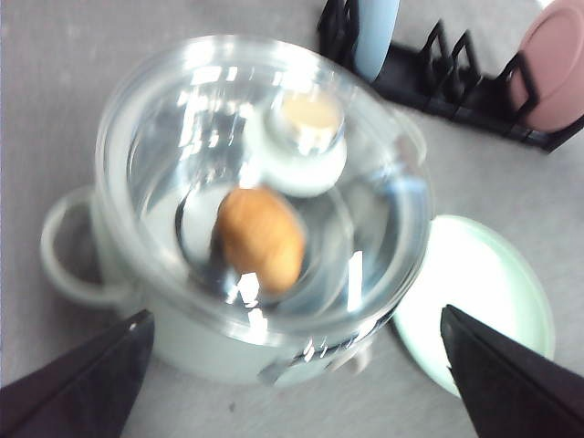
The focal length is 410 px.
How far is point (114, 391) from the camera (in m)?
0.100
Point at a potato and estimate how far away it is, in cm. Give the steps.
Position in the image: (260, 233)
Edge pixels: (221, 203), (300, 268)
Apparent size = √((300 - 221)² + (268 - 203)²) = 102 px
True size ≈ 7.9 cm
Depth = focal length × true size / apparent size = 410 × 7.9 / 102 = 31.8 cm
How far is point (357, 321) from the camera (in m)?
0.268
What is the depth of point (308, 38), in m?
0.621
